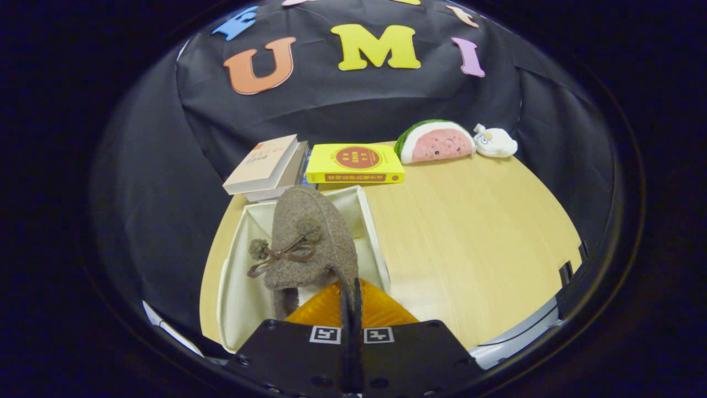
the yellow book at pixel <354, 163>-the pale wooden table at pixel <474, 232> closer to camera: pale wooden table
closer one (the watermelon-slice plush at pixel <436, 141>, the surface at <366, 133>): watermelon-slice plush at pixel <436, 141>
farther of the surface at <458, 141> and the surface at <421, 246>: surface at <458, 141>
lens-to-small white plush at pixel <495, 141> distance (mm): 497
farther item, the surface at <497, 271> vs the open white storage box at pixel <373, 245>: surface at <497, 271>
